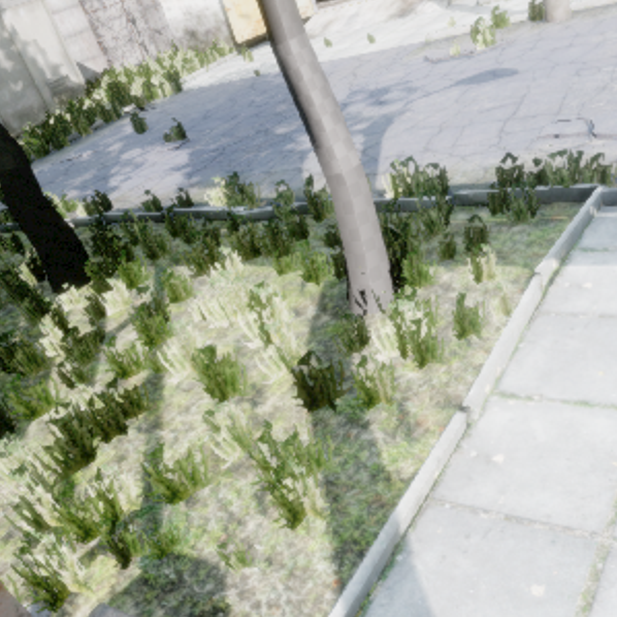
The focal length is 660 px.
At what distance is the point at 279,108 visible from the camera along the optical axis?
1448 cm

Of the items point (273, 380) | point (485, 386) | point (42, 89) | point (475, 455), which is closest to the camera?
point (475, 455)

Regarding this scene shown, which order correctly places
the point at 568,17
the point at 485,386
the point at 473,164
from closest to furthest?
the point at 485,386 < the point at 473,164 < the point at 568,17

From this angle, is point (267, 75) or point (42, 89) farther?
point (42, 89)

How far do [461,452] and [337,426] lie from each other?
96 cm

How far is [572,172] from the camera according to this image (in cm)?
638

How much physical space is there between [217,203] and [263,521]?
647 cm

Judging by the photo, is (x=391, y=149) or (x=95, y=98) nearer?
(x=391, y=149)

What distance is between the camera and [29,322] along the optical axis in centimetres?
816

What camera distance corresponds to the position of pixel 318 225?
7997 mm

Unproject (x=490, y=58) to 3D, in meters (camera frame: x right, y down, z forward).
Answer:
(3.34, -4.42, 12.58)

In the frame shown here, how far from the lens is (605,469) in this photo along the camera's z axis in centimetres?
346

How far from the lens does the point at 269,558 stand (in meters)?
3.67

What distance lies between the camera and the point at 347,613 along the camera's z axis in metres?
3.05

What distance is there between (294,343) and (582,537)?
9.24ft

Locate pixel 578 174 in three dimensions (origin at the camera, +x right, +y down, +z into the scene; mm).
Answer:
(2638, -1259, 6505)

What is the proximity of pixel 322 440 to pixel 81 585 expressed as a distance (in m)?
1.75

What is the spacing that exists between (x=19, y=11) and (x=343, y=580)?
962 inches

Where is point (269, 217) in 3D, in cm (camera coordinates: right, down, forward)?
(-47, -108, 867)

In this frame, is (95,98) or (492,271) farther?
(95,98)

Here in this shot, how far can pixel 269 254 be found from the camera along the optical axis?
763 cm

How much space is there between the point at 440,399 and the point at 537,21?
12147mm

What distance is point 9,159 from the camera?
317 inches
